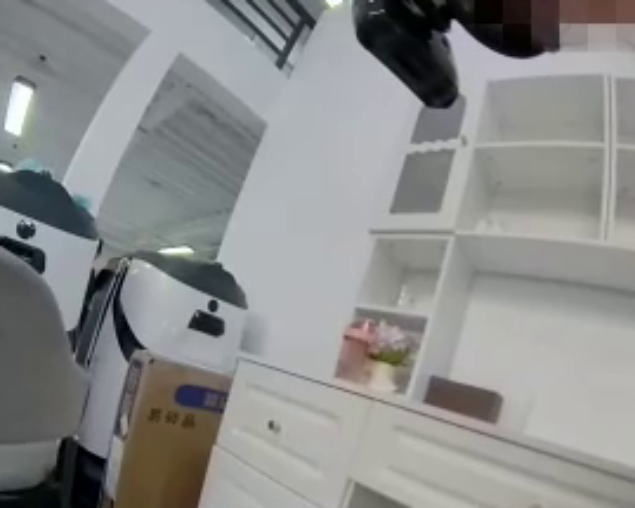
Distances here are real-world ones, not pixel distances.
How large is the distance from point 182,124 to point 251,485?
122.28 inches

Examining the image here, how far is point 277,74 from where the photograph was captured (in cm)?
267.0

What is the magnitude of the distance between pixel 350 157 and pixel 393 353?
119.9 centimetres

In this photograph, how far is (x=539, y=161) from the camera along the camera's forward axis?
1055 mm

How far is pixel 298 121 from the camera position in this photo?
7.863 ft

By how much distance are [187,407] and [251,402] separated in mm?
360

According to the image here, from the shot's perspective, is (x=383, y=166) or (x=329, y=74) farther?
(x=329, y=74)

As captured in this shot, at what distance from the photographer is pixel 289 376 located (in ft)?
2.276

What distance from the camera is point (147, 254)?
1431 mm

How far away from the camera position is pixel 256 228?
2.153m

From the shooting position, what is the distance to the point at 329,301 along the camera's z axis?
60.67 inches

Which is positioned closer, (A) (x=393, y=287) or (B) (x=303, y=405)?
(B) (x=303, y=405)

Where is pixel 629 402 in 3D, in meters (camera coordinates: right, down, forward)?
(0.859, 0.334, 0.713)

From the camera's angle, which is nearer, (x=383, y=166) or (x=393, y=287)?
(x=393, y=287)

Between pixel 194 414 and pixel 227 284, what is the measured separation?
628mm

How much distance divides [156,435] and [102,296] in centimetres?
79.9

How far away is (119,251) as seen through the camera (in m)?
6.274

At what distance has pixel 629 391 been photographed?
729 millimetres

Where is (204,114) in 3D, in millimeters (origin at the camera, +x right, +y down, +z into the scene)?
(-886, -1143, 2916)

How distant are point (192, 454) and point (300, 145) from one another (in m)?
1.827

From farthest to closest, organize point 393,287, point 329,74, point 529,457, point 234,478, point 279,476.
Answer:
point 329,74 → point 393,287 → point 234,478 → point 279,476 → point 529,457

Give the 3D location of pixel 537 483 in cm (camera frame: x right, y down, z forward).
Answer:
(29.5, 27.9, 34.7)

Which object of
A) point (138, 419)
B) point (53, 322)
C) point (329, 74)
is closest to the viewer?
point (53, 322)
